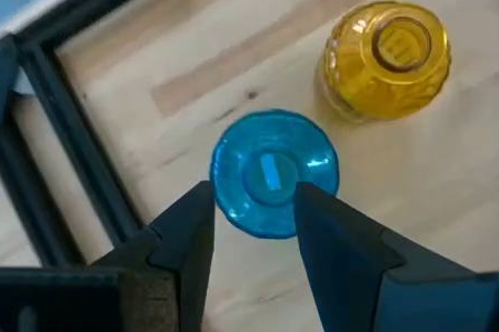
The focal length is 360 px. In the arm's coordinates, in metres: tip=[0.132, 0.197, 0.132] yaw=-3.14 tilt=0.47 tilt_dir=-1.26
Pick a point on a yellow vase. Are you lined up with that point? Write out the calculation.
Yellow vase: at (386, 59)
Spot straight below the gripper: (268, 188)
Offset right in the picture ≈ 0.053 m
Offset up in the picture ≈ 0.057 m
Picture right, in the arm's axes = (cos(yaw), sin(yaw)) = (cos(-3.14), sin(-3.14)) = (-1.000, -0.002)
Picture up, in the arm's axes = (-sin(yaw), cos(yaw)) = (0.002, -1.000)
Move = offset right × picture right + offset up × picture up = 0.053 × (-1.000, -0.002) + 0.057 × (0.002, -1.000) = (-0.053, -0.057) m
Goal = tip + move = (0.132, 0.197) + (-0.053, -0.057) = (0.079, 0.140) m
Distance to move = √((-0.053)² + (-0.057)²) = 0.078 m
Lined up (within 0.02 m)? 0.078 ≥ 0.02, so no
